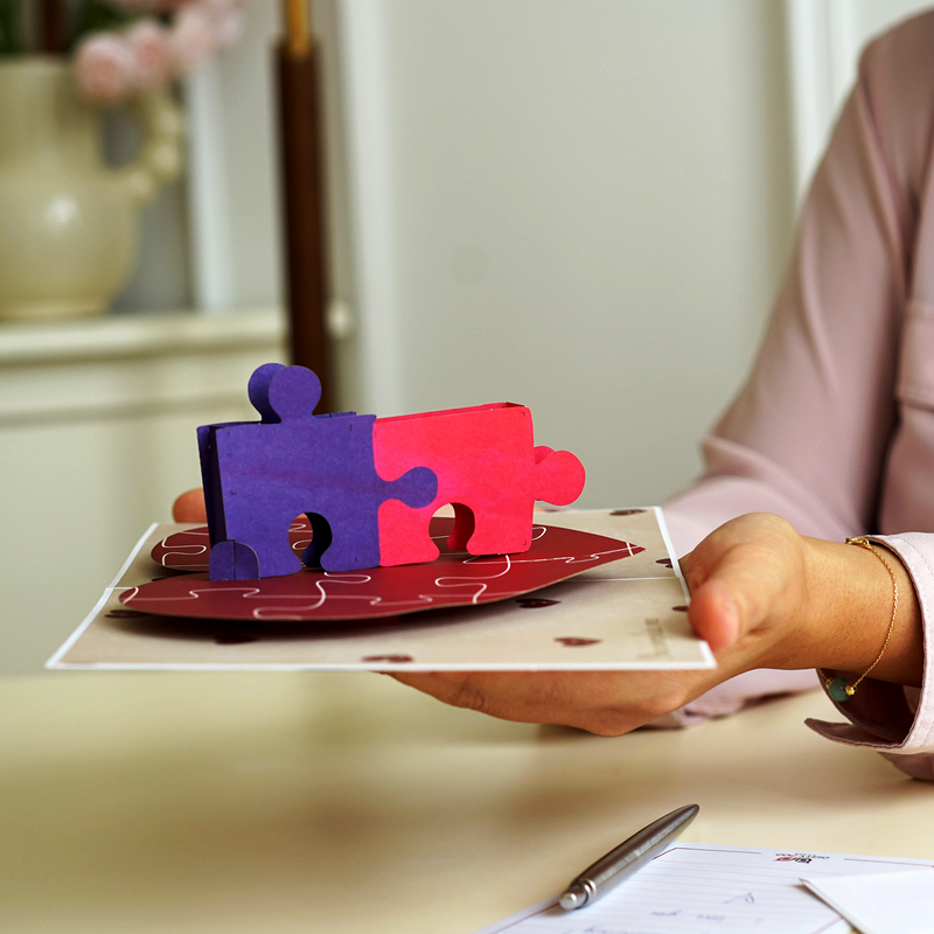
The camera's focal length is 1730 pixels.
As the crow flies, the interlocking puzzle piece at pixel [295, 482] to the silver pen at pixel [626, 858] is fifteen centimetres.
The pink puzzle piece at pixel [469, 480] is at a depth of fifty-five centimetres.
The range from the camera to the silver pen is fifty-two centimetres.
The estimated depth of the pop-up card at pixel [427, 639] from the camera is forty-seven centimetres.
In camera coordinates, the gold bracelet at pixel [841, 683] has a depth of fifty-eight centimetres.
